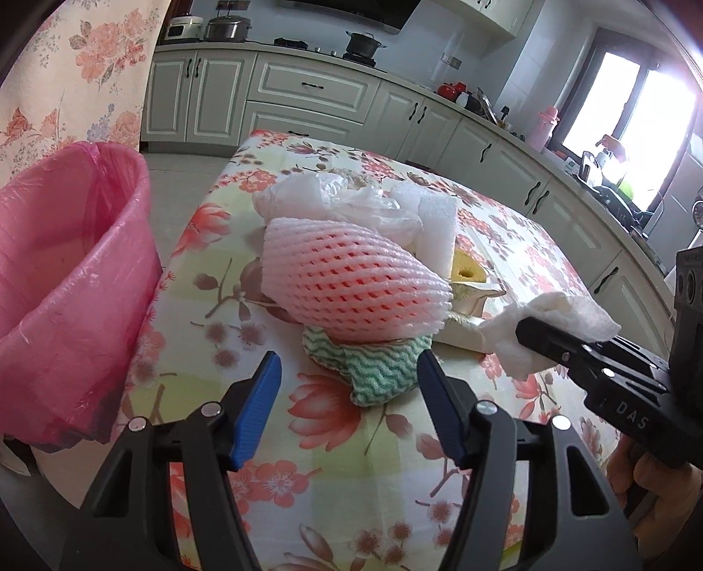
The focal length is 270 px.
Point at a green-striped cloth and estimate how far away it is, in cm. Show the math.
Pixel: (377, 373)
Opposite edges: (362, 407), (366, 344)
Size in the image = √((366 - 362)² + (407 - 344)²) = 63 px
Real size ≈ 3.7 cm
Distance = focal length × real size / size in the image = 270 × 3.7 / 63 = 15.9 cm
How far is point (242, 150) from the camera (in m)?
0.338
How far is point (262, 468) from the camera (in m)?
0.120
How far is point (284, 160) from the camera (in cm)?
35.1
